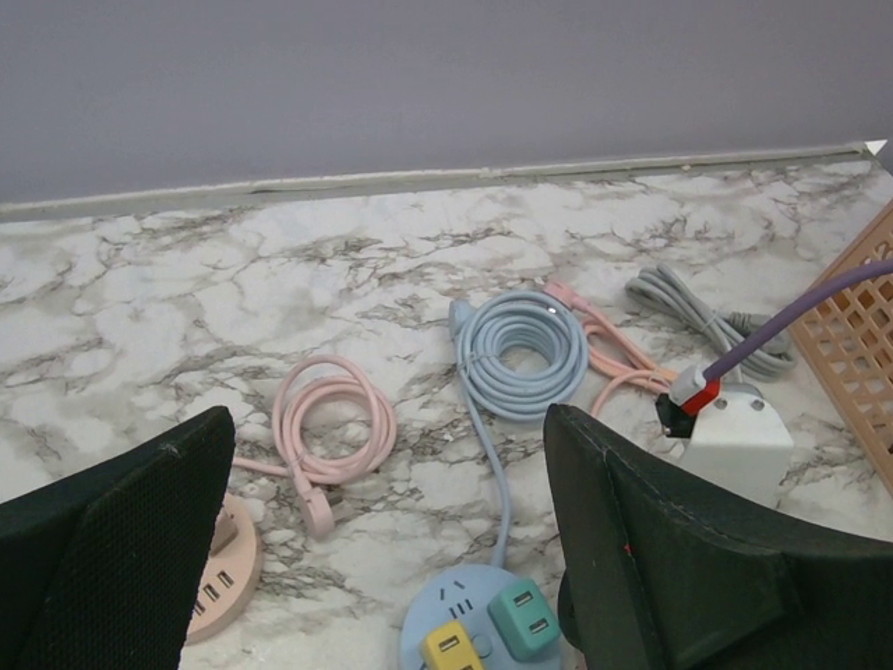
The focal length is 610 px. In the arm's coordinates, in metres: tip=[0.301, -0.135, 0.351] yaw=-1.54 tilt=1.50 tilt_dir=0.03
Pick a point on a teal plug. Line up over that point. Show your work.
Teal plug: at (522, 614)
Where the gripper would land: (373, 648)
Offset right in the image ≈ 0.091 m
Offset up in the image ≈ 0.008 m
Image right, in the arm's axes = (cos(yaw), sin(yaw)) = (cos(-1.54), sin(-1.54)) = (0.031, -1.000)
Image up, in the arm's axes = (-sin(yaw), cos(yaw)) = (1.000, 0.031)
Move = offset right × image right + offset up × image up = 0.091 × (0.031, -1.000) + 0.008 × (1.000, 0.031) = (0.011, -0.091) m
Goal = tip + move = (0.301, -0.135) + (0.011, -0.091) = (0.312, -0.226) m
Length of the move = √(0.011² + (-0.091)²) = 0.092 m
Lined up already (within 0.02 m)? 0.092 ≥ 0.02, so no
